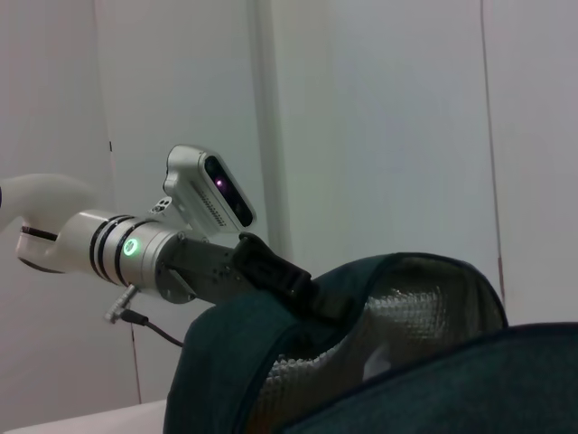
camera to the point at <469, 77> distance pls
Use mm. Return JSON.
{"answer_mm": 617}
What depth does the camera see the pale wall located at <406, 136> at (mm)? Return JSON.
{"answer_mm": 746}
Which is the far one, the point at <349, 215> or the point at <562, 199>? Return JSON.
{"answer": "point at <349, 215>"}
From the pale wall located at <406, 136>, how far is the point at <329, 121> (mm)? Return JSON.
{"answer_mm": 275}
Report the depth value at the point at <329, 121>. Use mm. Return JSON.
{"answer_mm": 998}
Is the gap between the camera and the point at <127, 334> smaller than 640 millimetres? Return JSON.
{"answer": false}
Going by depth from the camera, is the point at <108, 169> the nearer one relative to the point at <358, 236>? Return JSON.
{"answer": false}
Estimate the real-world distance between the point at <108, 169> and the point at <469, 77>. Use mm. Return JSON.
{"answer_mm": 1017}
